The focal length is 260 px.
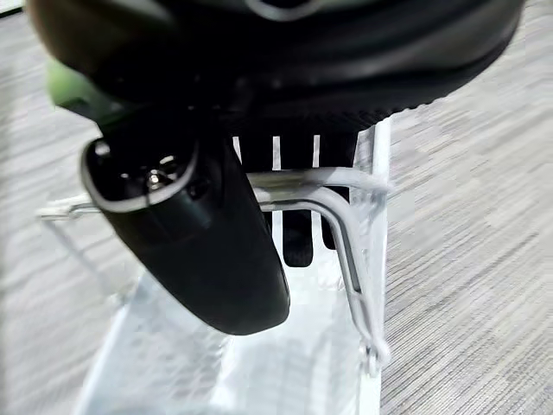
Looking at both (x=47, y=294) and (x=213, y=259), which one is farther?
(x=47, y=294)

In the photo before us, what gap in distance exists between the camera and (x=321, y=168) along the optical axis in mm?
95

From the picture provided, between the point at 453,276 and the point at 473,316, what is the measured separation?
0.299ft

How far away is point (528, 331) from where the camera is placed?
529 millimetres

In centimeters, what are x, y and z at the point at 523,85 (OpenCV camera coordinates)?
(97.8, -51.8, 101.8)

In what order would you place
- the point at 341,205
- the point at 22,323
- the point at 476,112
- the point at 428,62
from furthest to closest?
the point at 476,112 > the point at 22,323 > the point at 341,205 > the point at 428,62

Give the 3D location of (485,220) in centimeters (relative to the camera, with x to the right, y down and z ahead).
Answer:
(55.0, 1.2, 68.6)

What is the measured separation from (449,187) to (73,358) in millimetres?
1071

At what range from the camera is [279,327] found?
0.442 metres

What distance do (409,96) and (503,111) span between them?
4.030 feet

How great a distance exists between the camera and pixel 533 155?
80.4 centimetres

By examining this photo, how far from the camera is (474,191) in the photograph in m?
0.744

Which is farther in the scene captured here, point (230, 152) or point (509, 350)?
point (509, 350)

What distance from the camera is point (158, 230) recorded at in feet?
0.198

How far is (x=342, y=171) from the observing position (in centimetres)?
9.4

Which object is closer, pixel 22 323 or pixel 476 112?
pixel 22 323

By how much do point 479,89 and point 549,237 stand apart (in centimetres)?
68.1

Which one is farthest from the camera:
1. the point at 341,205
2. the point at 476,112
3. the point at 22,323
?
the point at 476,112

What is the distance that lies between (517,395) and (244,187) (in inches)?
27.40

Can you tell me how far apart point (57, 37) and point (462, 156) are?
1.016 meters

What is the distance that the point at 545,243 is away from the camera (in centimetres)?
63.1

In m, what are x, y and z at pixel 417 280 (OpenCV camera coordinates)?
(0.334, 0.151, 0.616)

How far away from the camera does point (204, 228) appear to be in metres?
0.062
